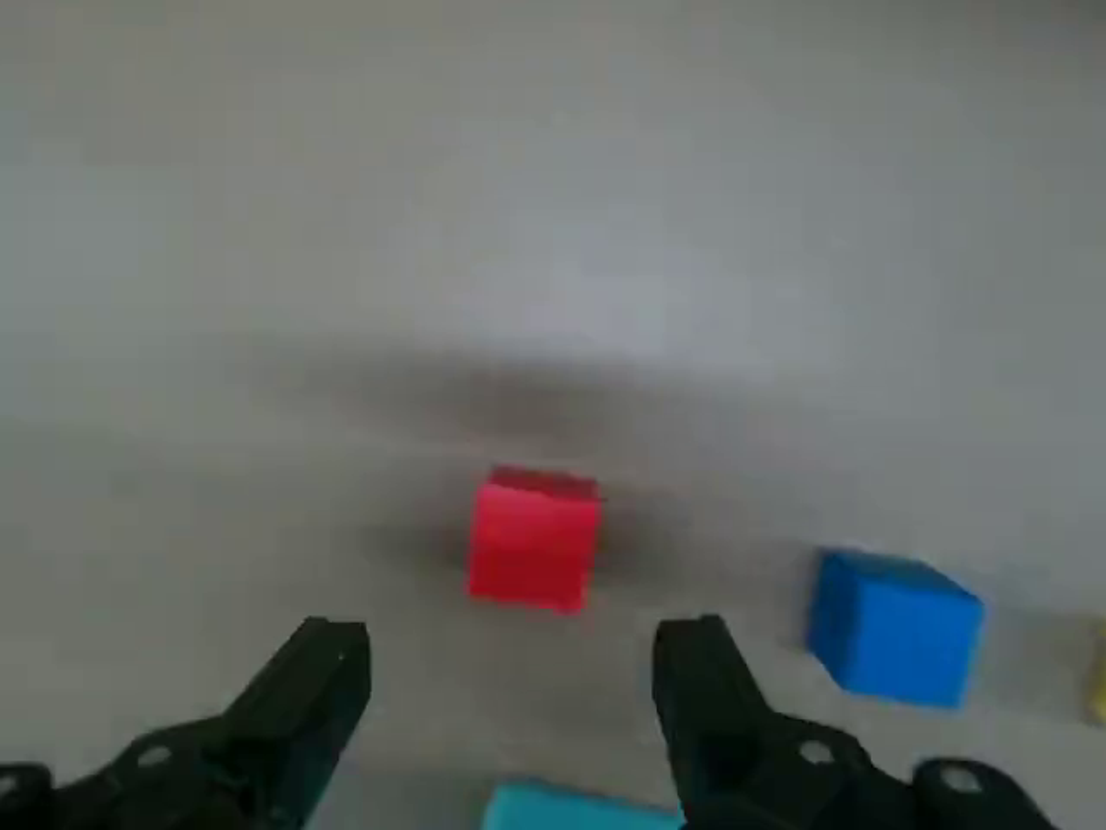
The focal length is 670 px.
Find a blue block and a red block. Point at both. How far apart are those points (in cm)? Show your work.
Blue block: pixel (896, 626), depth ≈ 27.2 cm
Red block: pixel (536, 531), depth ≈ 27.4 cm
Difference across the image ≈ 15.3 cm
Depth difference = 27.4 - 27.2 = 0.2 cm
Distance = √(difference across the image² + depth difference²) = √(15.3² + 0.2²) = 15.3 cm
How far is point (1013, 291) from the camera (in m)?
0.300
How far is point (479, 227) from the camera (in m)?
0.301
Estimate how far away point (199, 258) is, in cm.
30.6
